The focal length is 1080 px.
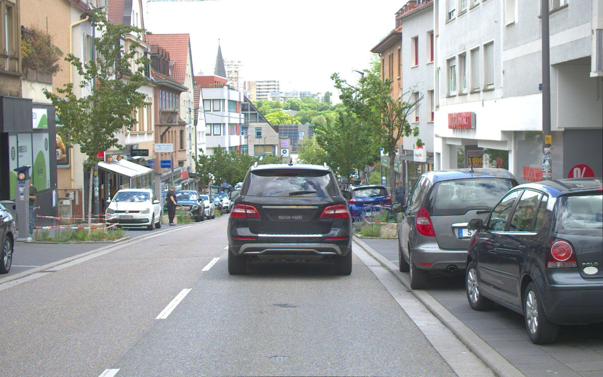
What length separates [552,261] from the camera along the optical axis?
9.24 m

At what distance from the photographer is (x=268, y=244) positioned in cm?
1558

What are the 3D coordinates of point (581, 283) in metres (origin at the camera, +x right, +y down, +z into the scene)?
(2.39, 0.83, 9.13)

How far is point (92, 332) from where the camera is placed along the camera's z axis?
35.4ft

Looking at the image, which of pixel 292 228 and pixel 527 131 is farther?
pixel 527 131

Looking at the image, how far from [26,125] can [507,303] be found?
23116 mm

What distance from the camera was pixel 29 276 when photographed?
17656mm

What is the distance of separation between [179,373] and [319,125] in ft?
140

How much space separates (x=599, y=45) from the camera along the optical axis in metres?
22.5

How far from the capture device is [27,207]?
2730cm

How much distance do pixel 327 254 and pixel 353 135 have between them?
34.1 m

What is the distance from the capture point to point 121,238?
2878 cm

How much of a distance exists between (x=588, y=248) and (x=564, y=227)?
36cm

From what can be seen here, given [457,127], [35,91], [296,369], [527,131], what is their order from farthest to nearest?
[457,127], [35,91], [527,131], [296,369]

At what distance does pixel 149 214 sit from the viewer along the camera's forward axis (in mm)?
37221

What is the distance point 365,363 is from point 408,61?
181ft

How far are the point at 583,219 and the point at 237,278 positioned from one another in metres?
7.83

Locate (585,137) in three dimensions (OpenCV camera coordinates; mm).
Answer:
(6935, -1135, 26072)

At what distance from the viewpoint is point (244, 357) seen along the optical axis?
30.4ft

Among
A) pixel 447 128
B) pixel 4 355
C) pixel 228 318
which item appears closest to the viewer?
pixel 4 355

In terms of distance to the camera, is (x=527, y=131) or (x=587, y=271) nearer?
(x=587, y=271)

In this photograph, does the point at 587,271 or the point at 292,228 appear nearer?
the point at 587,271

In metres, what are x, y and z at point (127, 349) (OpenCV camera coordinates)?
(-1.56, 1.48, 9.70)
